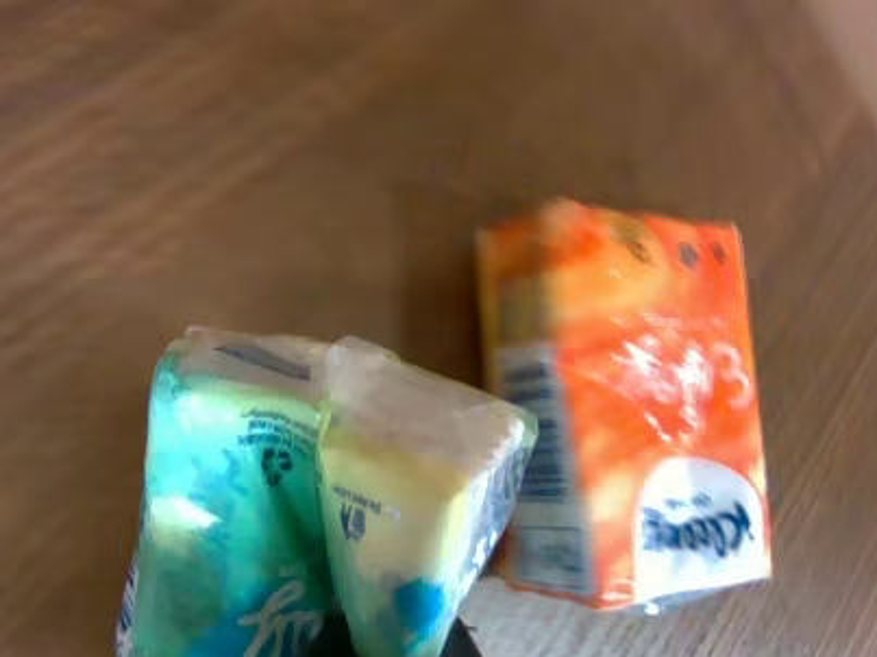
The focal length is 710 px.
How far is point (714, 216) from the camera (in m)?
0.183
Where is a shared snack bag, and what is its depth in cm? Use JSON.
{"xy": [229, 588], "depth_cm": 8.1}
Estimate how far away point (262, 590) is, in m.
0.081
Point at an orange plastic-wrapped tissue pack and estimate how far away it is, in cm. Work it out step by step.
Position in the image: (610, 286)
Opposite edges: (610, 212), (638, 605)
Apparent size = √((638 − 610)² + (605 − 212)²) = 394 px
Real size ≈ 7.0 cm
Depth = focal length × real size ÷ apparent size = 710 × 7.0 ÷ 394 = 12.6 cm
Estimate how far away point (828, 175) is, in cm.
21.0
